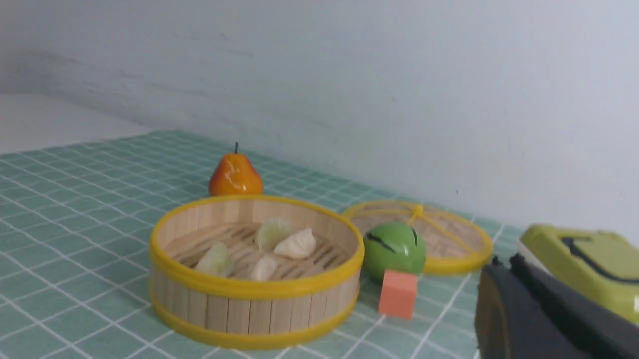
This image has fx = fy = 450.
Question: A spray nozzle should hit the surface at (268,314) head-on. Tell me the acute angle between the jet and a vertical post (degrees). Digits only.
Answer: 87

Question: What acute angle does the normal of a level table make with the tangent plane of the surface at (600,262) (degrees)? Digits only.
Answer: 85

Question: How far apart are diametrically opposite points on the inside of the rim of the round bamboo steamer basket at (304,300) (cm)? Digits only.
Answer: 21

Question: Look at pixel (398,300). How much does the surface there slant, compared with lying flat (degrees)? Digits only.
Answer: 83

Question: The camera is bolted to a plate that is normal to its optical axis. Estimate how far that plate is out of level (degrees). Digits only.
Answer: 71

